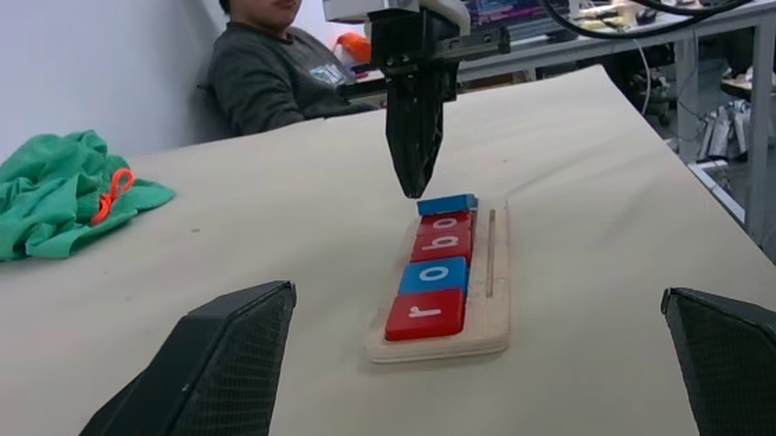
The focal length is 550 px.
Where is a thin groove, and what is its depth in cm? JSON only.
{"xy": [492, 228], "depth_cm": 29.2}
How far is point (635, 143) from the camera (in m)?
0.405
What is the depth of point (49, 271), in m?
0.414
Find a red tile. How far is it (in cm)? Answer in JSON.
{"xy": [431, 314], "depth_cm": 22.1}
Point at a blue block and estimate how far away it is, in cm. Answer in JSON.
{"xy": [439, 274], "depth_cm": 24.9}
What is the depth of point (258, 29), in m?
1.126
